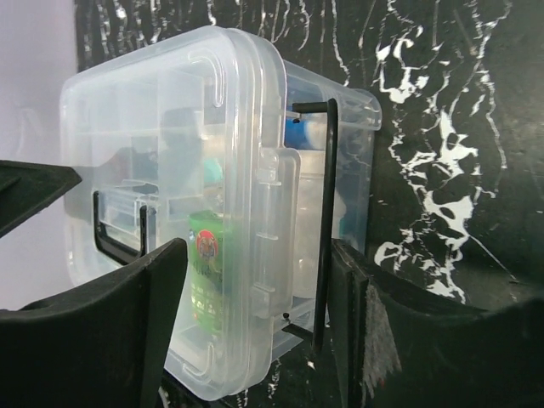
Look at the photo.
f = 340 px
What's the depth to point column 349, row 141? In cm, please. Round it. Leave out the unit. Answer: 22
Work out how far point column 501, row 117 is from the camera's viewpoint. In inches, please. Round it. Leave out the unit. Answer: 7
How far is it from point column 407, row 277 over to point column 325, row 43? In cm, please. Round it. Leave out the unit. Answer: 18
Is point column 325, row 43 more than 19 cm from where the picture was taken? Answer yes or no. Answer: Yes.
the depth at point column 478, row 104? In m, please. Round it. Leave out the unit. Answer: 0.19
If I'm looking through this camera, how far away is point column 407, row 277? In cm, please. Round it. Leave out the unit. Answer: 22
